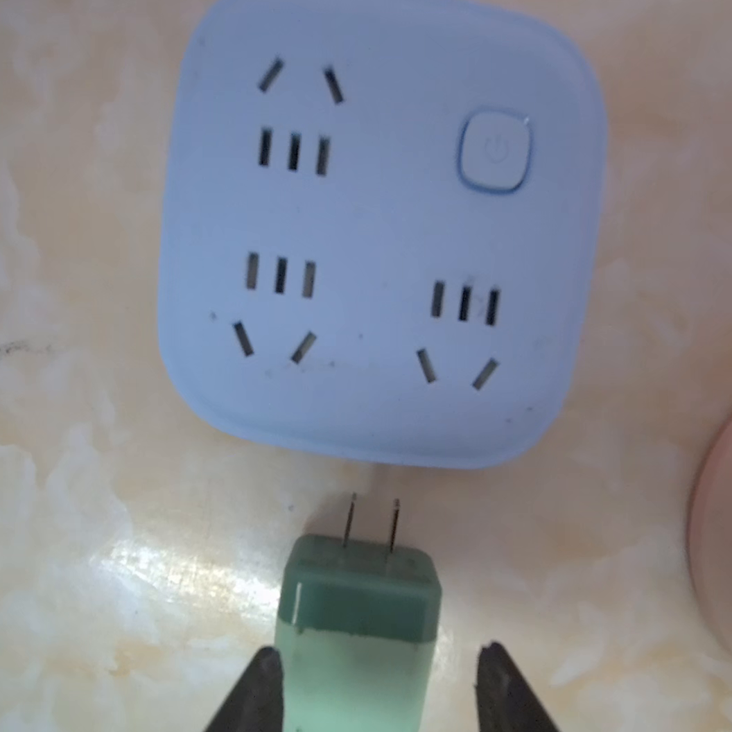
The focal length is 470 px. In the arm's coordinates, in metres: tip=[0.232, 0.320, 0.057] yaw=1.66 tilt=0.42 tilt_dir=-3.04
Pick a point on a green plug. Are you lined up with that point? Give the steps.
Green plug: pixel (355, 617)
Going straight down, the gripper lands at: (371, 622)
Error right in the picture ≈ -0.005 m
Error up in the picture ≈ 0.001 m
Picture right, in the arm's axes = (cos(yaw), sin(yaw)) = (cos(1.66), sin(1.66)) = (-0.089, 0.996)
Picture up, in the arm's axes = (-sin(yaw), cos(yaw)) = (-0.996, -0.089)
Move = error right × picture right + error up × picture up = -0.005 × (-0.089, 0.996) + 0.001 × (-0.996, -0.089) = (-0.001, -0.005) m
Goal = tip + move = (0.232, 0.320) + (-0.001, -0.005) = (0.231, 0.315) m
Length of the move = √((-0.001)² + (-0.005)²) = 0.005 m
Lined up (within 0.02 m)? 0.005 < 0.02, so yes
